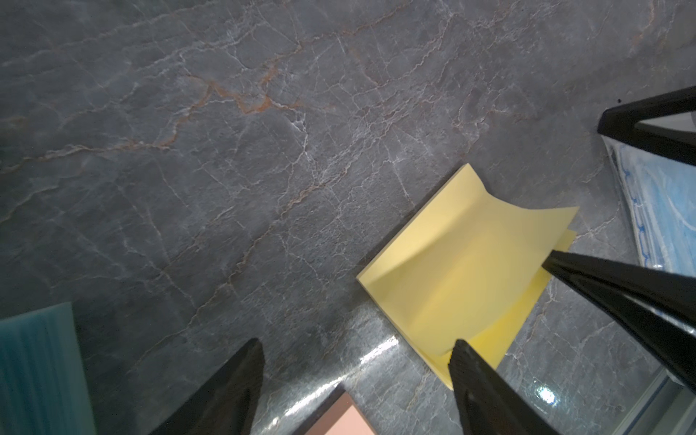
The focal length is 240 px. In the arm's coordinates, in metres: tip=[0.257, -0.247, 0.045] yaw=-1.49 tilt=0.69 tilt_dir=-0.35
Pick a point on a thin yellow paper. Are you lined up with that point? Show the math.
Thin yellow paper: at (455, 280)
Spot straight below the gripper: (332, 327)
Gap right in the image ≈ 0.068 m
Gap up in the image ≈ 0.022 m
Image right, in the arm's axes = (cos(yaw), sin(yaw)) = (cos(-1.49), sin(-1.49)) = (0.081, -0.997)
Image up, in the arm's axes = (-sin(yaw), cos(yaw)) = (0.997, 0.081)
Move = gap right × image right + gap up × image up = 0.068 × (0.081, -0.997) + 0.022 × (0.997, 0.081) = (0.027, -0.066) m
Goal = tip + move = (0.257, -0.247) + (0.027, -0.066) = (0.284, -0.313) m
Distance to move = √(0.027² + (-0.066)²) = 0.071 m
Lined up (within 0.02 m)? 0.071 ≥ 0.02, so no
